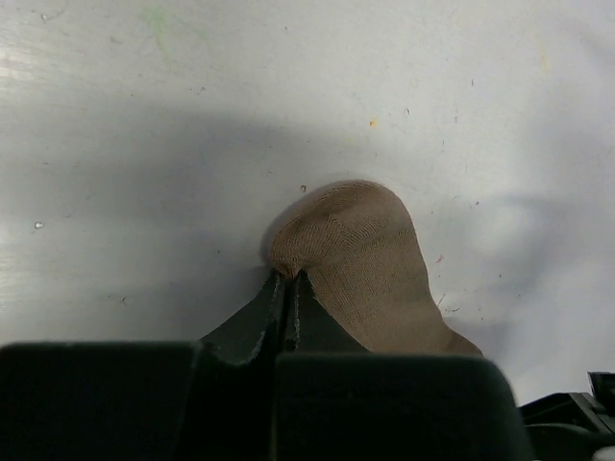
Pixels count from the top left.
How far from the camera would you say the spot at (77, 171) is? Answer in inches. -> It's 4.2 inches away.
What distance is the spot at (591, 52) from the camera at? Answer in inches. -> 9.9 inches.
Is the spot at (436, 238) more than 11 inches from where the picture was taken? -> No.
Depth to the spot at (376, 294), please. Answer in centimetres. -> It's roughly 17.8 centimetres from the lens.
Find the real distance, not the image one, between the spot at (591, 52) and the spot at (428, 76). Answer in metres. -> Best guess: 0.166 metres.
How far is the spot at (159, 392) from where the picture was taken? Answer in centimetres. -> I'd say 3.1 centimetres.
